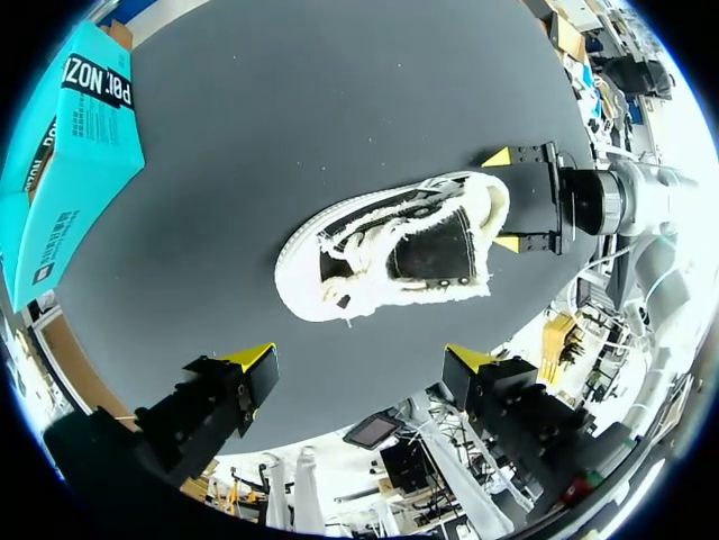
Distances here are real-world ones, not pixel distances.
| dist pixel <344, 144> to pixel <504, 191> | 18.1 cm |
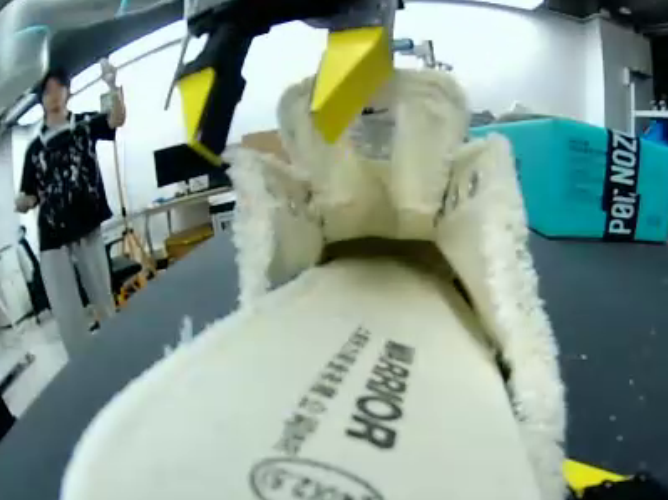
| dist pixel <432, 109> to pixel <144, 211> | 312.2 cm |
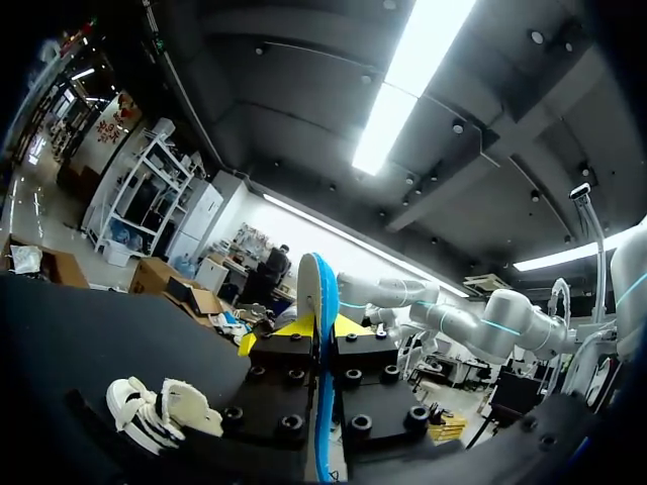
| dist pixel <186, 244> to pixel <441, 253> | 577.8 cm |
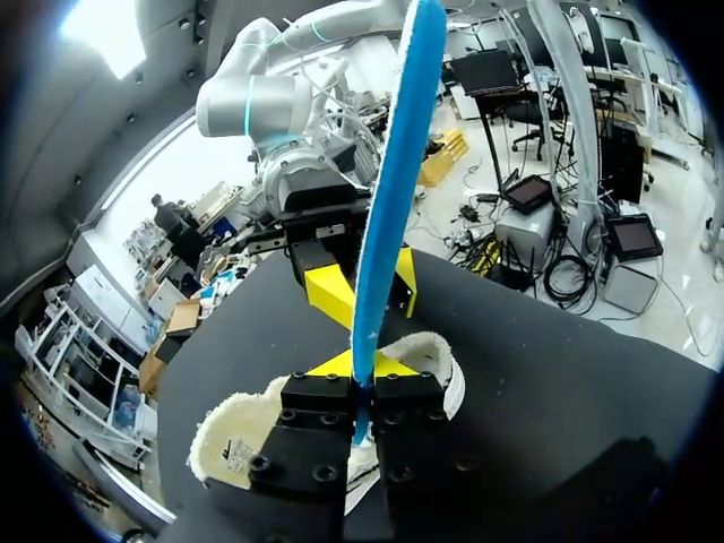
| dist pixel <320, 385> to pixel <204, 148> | 473.3 cm |
